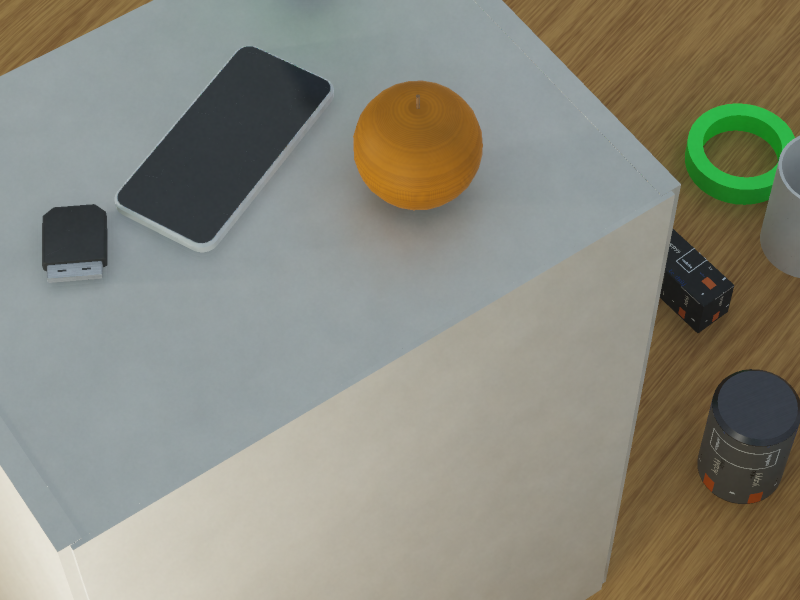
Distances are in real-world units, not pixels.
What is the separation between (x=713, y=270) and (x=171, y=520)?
80.3 centimetres

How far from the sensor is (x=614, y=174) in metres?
1.177

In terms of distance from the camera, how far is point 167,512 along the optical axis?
3.516ft

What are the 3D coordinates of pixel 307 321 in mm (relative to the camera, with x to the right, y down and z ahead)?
(-53, 12, 1119)

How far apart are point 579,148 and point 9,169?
1.145ft

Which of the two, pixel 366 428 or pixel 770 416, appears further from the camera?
pixel 770 416

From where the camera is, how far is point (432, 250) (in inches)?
45.12

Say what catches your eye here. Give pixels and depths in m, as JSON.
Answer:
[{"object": "can", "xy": [748, 436], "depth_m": 1.584}]

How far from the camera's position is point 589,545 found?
60.32 inches

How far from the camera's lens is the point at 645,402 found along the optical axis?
173.0 cm

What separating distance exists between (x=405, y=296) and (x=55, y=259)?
0.206 m

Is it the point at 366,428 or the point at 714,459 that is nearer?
the point at 366,428

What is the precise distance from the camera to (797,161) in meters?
1.784

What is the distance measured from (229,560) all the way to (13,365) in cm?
17.8

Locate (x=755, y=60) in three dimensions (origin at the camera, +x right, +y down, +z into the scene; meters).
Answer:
(0.358, -0.242, 1.951)

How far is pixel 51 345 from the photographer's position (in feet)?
3.645

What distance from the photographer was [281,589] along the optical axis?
123.8cm

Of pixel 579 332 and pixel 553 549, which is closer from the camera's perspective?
pixel 579 332
